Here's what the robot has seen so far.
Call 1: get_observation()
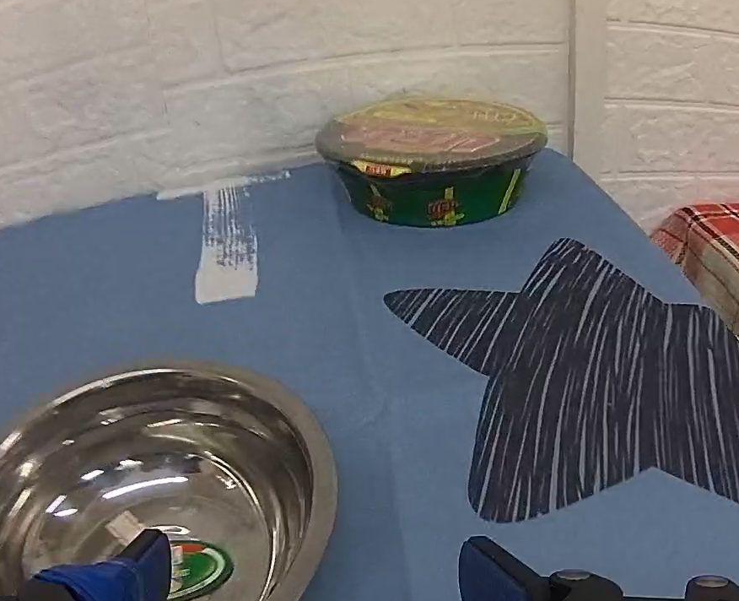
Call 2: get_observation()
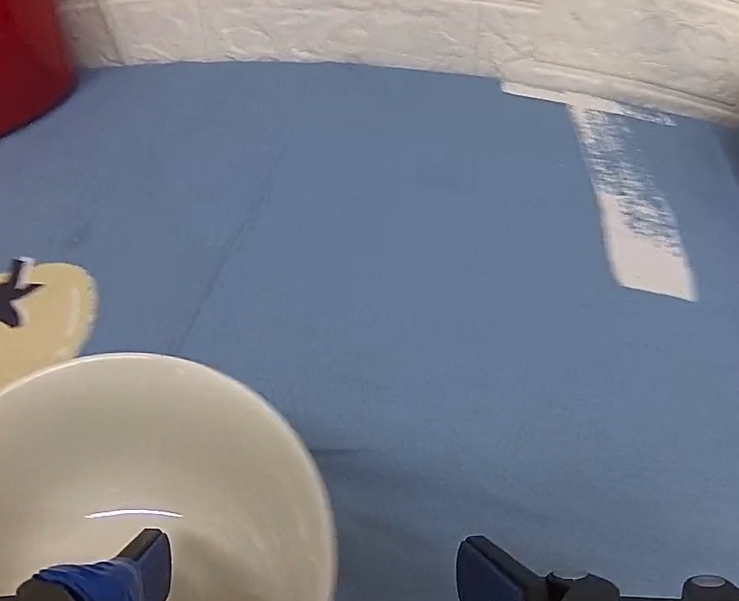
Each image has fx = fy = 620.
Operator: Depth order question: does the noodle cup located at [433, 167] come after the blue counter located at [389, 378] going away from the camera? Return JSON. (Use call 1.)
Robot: {"estimate": true}
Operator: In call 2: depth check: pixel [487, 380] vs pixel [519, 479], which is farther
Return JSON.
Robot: {"estimate": "pixel [487, 380]"}
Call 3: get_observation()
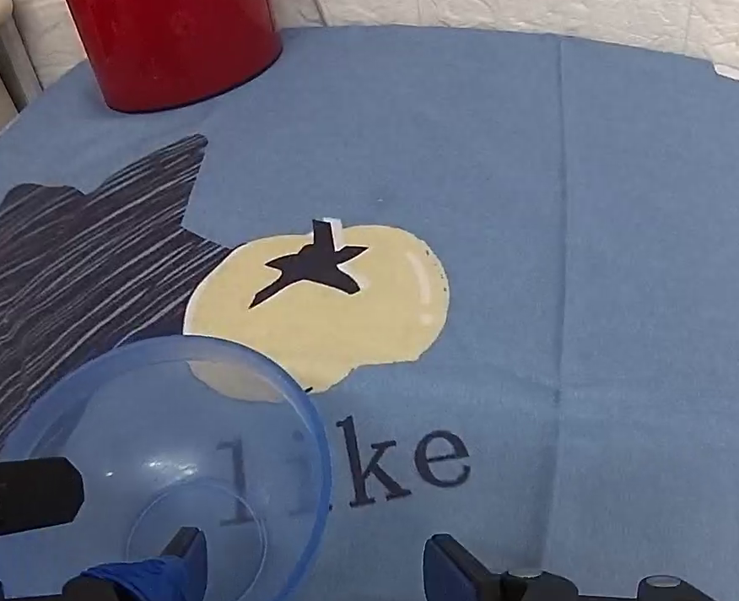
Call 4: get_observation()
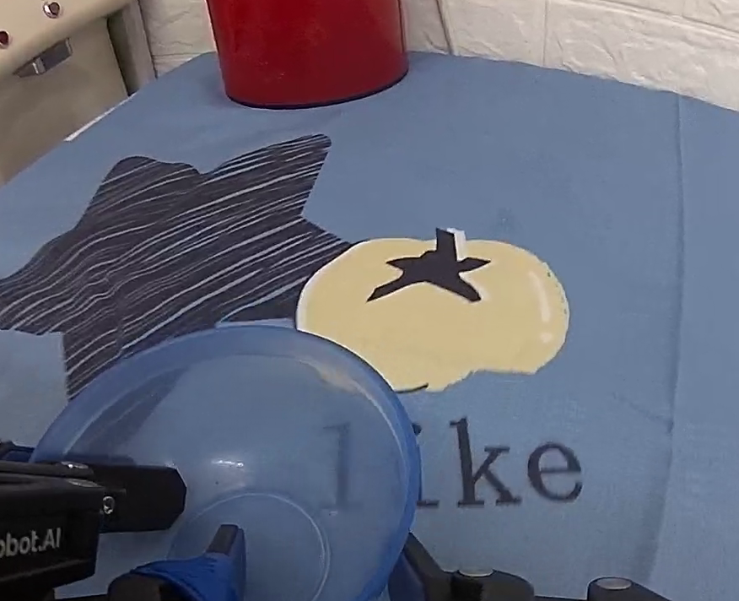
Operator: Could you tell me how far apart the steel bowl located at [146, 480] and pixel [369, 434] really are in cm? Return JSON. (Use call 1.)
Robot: {"estimate_cm": 9.7}
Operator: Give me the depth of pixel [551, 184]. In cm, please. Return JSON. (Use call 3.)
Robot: {"estimate_cm": 29.3}
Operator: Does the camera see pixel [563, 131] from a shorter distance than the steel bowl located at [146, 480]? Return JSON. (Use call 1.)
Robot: {"estimate": false}
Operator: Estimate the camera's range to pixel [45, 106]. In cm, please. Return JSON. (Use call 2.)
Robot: {"estimate_cm": 40.0}
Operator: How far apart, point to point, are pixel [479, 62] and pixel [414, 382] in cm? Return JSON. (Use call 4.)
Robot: {"estimate_cm": 32.8}
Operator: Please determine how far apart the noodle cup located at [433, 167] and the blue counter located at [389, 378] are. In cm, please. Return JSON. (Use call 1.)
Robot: {"estimate_cm": 15.3}
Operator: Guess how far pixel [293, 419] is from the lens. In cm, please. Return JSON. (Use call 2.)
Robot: {"estimate_cm": 20.8}
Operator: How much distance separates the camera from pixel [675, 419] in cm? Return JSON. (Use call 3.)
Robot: {"estimate_cm": 19.9}
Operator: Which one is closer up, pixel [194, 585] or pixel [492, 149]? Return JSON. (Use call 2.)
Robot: {"estimate": "pixel [194, 585]"}
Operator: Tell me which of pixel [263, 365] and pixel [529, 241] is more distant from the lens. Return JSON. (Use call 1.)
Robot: {"estimate": "pixel [529, 241]"}
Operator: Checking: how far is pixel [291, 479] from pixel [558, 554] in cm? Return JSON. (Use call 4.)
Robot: {"estimate_cm": 8.1}
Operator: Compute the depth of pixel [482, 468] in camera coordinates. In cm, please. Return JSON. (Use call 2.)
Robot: {"estimate_cm": 19.5}
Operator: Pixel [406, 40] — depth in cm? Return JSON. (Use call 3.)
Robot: {"estimate_cm": 42.3}
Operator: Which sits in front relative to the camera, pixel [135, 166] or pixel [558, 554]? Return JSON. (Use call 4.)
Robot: {"estimate": "pixel [558, 554]"}
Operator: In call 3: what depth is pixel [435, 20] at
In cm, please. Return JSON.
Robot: {"estimate_cm": 44.1}
